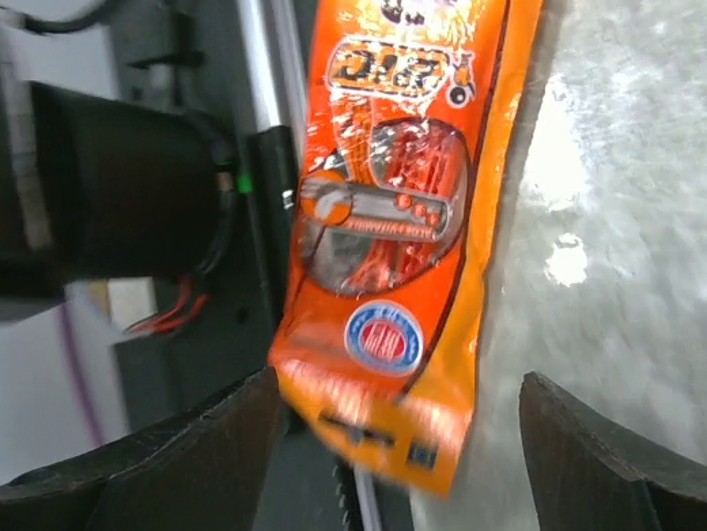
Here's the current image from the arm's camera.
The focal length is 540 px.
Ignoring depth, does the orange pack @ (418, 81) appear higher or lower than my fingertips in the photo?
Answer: higher
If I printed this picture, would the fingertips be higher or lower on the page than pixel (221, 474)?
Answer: higher
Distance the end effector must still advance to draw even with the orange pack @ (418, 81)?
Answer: about 6.0 cm
